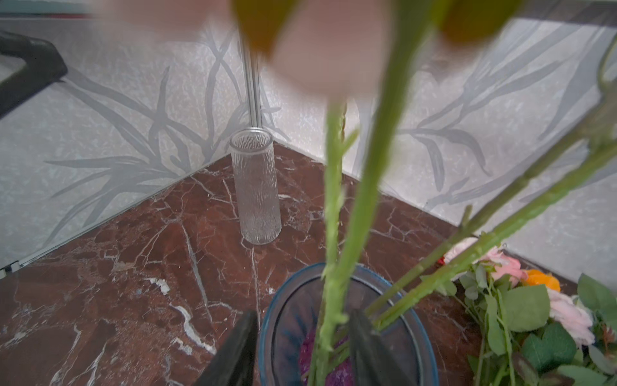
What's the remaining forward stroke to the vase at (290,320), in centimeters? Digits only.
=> 3.6
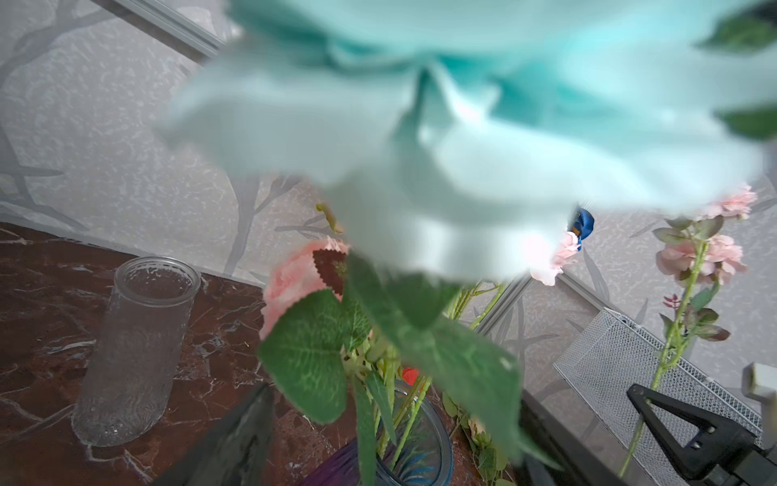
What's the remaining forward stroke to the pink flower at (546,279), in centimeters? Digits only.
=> 13.3
